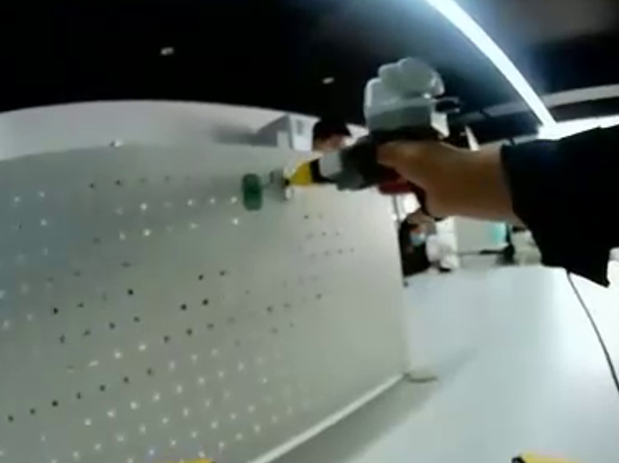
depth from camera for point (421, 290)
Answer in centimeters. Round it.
142 centimeters.
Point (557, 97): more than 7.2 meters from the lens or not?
No.
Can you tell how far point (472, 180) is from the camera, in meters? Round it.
0.26 meters.
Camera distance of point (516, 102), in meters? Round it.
4.04 meters.
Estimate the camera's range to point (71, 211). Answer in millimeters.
264 millimeters.
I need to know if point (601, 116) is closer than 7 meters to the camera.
Yes.
